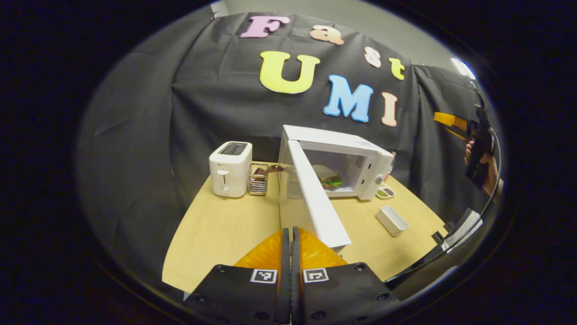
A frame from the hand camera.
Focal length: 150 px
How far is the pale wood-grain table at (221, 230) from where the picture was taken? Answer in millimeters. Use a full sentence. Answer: From the lens, the pale wood-grain table at (221, 230) is about 366 mm away.
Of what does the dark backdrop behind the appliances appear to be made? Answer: It appears to be made of black fabric.
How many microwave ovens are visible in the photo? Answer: There is one microwave oven visible.
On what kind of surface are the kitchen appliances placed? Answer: They are placed on a light-coloured table with a wood-like finish.
